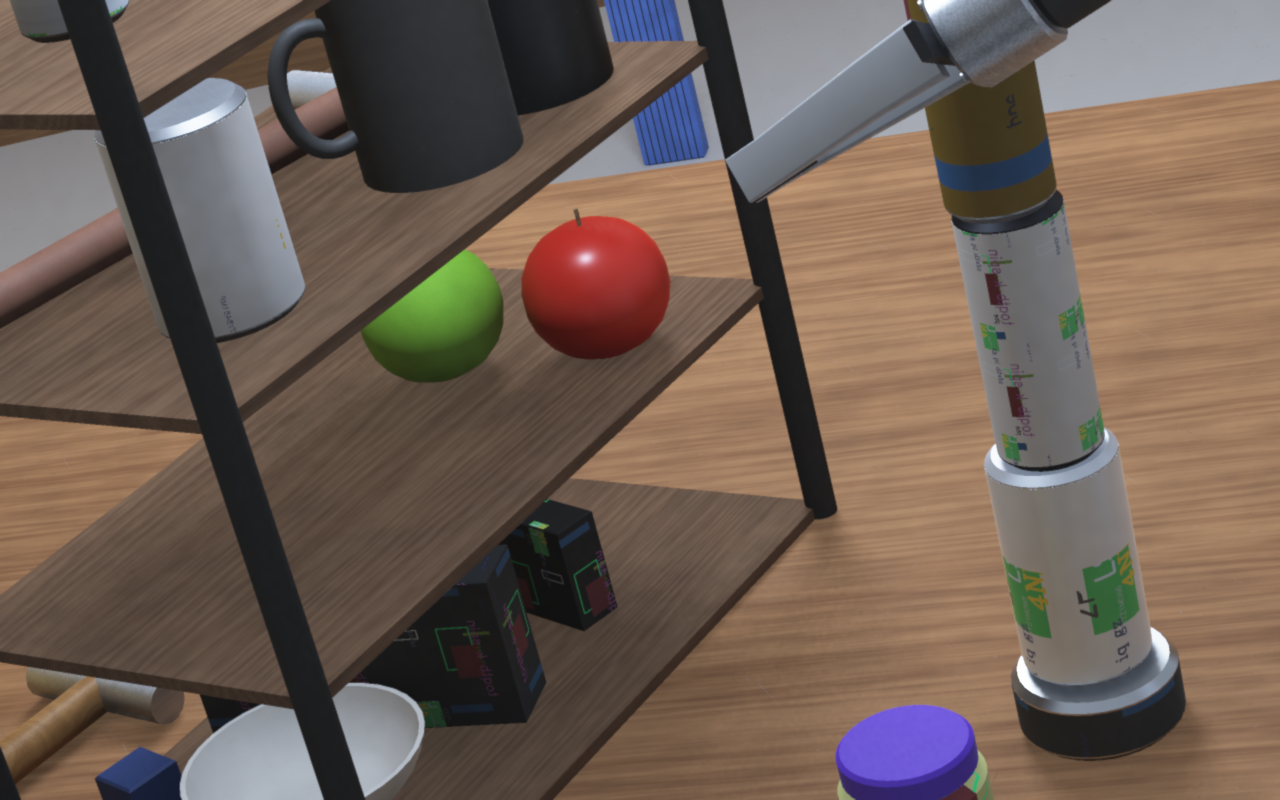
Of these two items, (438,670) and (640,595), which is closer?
(438,670)

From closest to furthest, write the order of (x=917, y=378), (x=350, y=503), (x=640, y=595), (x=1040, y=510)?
(x=1040, y=510), (x=350, y=503), (x=640, y=595), (x=917, y=378)

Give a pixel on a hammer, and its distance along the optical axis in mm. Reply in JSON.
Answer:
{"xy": [79, 713], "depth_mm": 1657}

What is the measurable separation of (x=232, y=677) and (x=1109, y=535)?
43.1 centimetres

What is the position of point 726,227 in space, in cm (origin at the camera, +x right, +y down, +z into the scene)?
(6.6, -13.1, 214.0)

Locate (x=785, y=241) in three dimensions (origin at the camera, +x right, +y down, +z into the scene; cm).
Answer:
(10.8, -11.8, 209.0)

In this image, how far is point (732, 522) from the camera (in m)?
1.704

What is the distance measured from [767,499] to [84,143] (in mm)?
3534

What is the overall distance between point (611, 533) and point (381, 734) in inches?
9.50

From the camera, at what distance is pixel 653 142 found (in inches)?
168.40

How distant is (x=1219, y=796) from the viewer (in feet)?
4.461

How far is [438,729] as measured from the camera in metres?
1.567

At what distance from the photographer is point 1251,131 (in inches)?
81.67

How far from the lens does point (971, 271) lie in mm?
1321

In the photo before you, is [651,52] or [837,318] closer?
[651,52]

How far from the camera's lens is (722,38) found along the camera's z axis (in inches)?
61.69

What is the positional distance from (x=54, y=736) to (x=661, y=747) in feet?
1.235

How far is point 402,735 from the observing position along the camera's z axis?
1.533 meters
